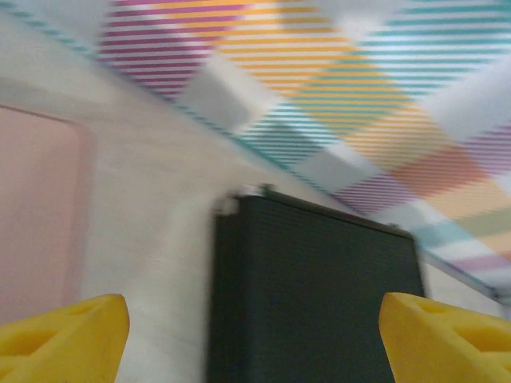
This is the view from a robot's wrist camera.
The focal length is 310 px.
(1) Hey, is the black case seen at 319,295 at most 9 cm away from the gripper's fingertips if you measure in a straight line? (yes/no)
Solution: no
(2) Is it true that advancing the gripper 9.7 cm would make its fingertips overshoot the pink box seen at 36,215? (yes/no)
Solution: no
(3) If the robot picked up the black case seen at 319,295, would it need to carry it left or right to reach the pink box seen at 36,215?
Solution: left
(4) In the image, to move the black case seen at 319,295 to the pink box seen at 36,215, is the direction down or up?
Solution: up
